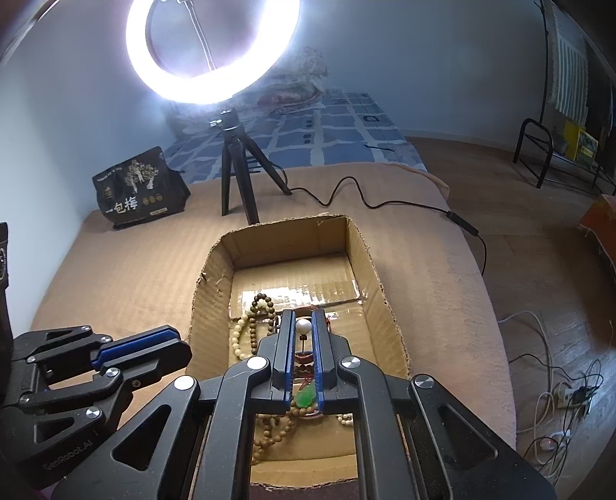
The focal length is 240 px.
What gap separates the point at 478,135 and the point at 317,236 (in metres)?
1.807

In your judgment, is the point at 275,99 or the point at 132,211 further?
the point at 275,99

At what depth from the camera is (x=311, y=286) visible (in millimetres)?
281

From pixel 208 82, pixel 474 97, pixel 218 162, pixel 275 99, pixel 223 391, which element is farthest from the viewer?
pixel 474 97

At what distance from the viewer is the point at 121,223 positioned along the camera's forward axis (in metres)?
0.455

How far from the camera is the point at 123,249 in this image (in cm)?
40.7

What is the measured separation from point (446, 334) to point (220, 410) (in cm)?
25.2

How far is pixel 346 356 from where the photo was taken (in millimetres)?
82

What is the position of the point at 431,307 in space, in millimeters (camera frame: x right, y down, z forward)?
(151, 61, 246)

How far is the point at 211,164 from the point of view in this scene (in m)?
0.632

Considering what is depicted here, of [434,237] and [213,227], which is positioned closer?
[434,237]

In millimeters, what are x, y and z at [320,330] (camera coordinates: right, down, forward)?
(8, 33, 101)

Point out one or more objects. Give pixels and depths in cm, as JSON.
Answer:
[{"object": "black tripod", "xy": [242, 172], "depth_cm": 31.8}, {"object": "green pendant", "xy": [306, 397], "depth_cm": 18.6}, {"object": "open cardboard box", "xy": [292, 239], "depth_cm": 29.5}]

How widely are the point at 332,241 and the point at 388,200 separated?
15.5 cm

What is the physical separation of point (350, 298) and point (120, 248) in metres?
0.489

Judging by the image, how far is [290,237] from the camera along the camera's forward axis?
29.3cm

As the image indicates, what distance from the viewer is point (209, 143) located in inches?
30.83

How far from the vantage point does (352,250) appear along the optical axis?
0.277m
